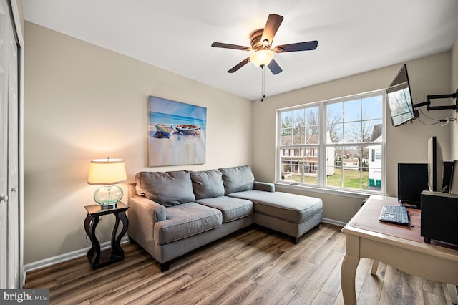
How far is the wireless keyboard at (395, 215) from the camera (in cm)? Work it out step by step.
Endpoints: (379, 214), (409, 218)
Real span ≈ 22.3 cm
Span in the image = √((409 - 379)² + (218 - 214)²) = 30 px
Focal length ≈ 190 px
Distance = focal length × real span / span in the image = 190 × 22.3 / 30 = 141.2 cm
